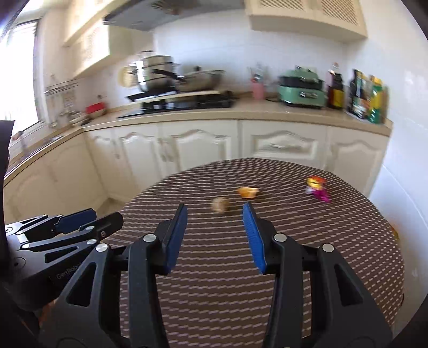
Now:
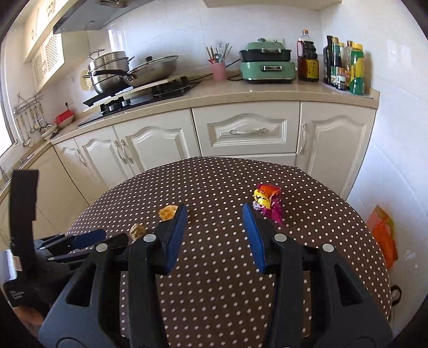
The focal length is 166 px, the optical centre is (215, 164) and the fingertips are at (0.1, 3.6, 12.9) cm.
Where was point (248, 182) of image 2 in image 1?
[290, 183]
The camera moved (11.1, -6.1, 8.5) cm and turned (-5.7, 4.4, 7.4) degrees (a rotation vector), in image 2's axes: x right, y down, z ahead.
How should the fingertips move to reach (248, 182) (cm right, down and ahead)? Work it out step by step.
Same point in image 1: (290, 183)
Lens distortion: too large to triangulate
Estimated depth ~ 28.5 cm
Right of the camera ~ 5.8 cm
Down from the camera ~ 3.0 cm
From the fingertips = (right, down, depth) - fingertips = (5.8, 3.0, 28.5) - (0.1, 3.6, 12.9) = (5.7, -0.6, 15.6) cm
Is that point where the fingertips would close? no
